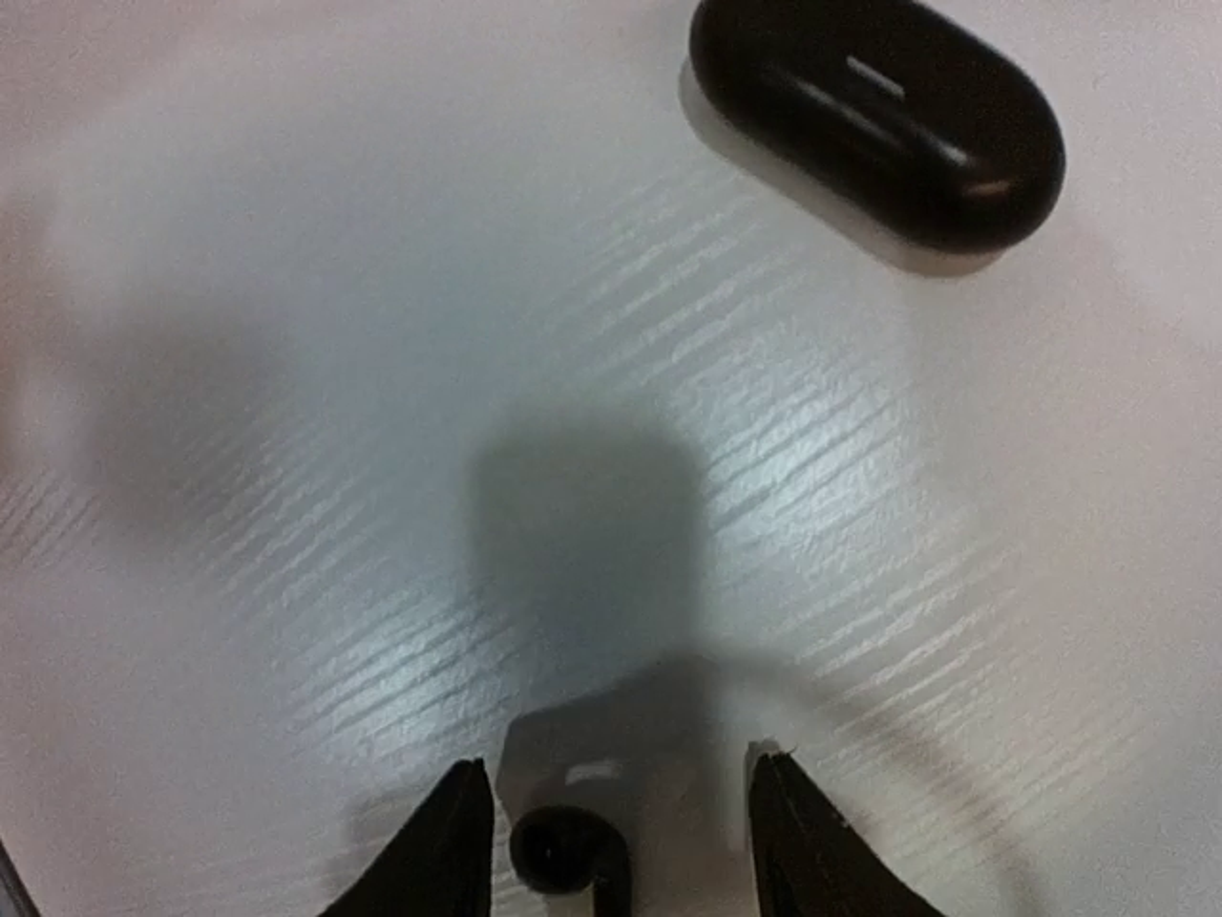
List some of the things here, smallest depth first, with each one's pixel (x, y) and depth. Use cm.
black earbud case: [892, 106], 8.1 cm
black earbud: [556, 851], 8.9 cm

